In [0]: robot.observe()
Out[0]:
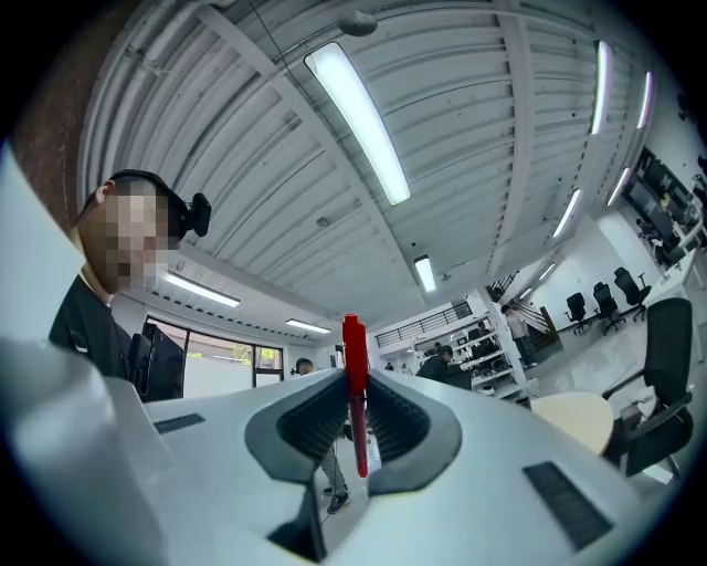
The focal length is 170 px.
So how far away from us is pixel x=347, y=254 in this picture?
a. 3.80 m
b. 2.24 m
b
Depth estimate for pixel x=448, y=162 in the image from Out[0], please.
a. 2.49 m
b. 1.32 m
b
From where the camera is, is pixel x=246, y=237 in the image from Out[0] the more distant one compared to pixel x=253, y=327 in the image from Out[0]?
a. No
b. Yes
a
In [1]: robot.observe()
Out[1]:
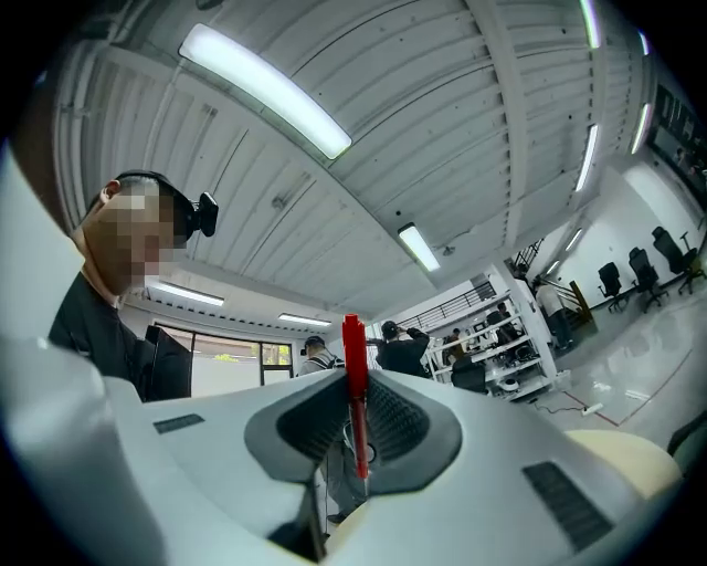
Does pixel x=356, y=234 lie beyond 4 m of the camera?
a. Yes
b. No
b
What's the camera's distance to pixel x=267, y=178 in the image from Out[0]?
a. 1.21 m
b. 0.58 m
a
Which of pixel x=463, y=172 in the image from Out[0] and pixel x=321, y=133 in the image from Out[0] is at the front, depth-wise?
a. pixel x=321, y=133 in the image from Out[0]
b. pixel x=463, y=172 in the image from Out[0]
a
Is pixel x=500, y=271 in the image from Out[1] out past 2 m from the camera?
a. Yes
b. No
a
